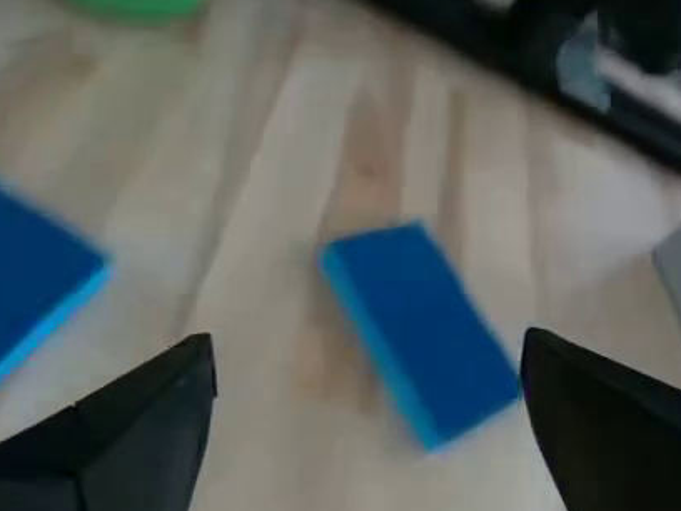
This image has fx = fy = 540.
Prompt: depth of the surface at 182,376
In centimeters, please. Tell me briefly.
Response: The camera sees the surface at 182,376 at a depth of 8.5 cm.

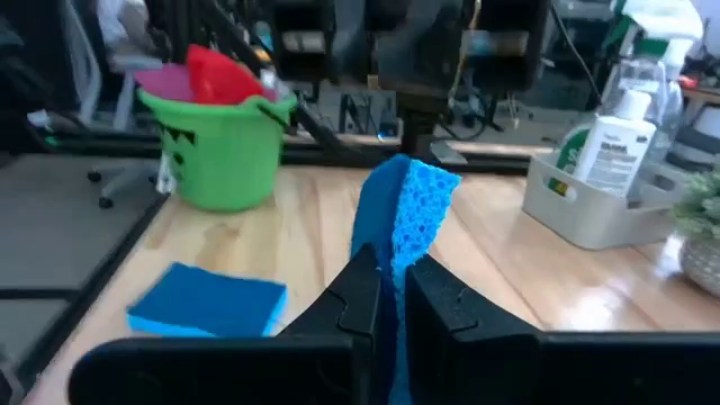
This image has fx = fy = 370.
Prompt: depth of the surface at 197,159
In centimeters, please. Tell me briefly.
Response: The camera sees the surface at 197,159 at a depth of 38.7 cm.

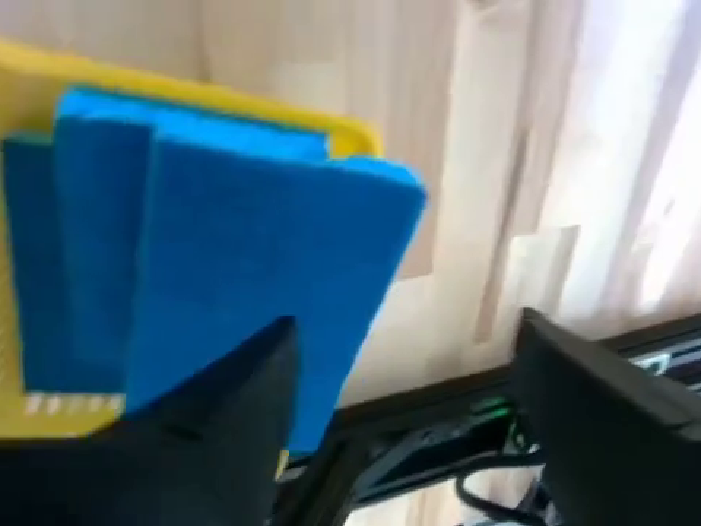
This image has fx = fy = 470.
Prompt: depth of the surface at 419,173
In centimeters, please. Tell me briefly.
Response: The camera sees the surface at 419,173 at a depth of 21.7 cm.

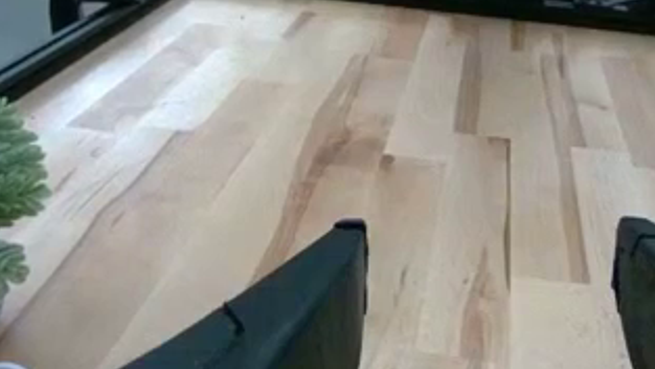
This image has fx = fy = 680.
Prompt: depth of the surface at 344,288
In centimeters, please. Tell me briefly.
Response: The camera sees the surface at 344,288 at a depth of 8.7 cm.

